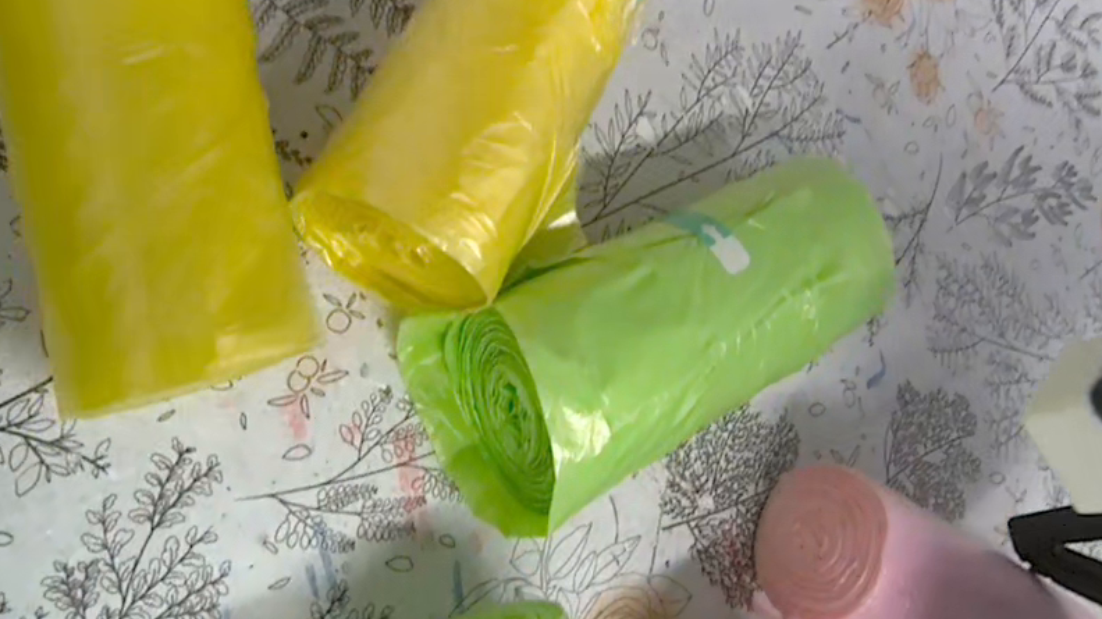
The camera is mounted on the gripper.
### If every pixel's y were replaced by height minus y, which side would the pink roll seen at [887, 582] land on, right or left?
right

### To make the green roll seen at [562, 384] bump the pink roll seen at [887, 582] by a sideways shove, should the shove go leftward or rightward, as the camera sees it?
rightward

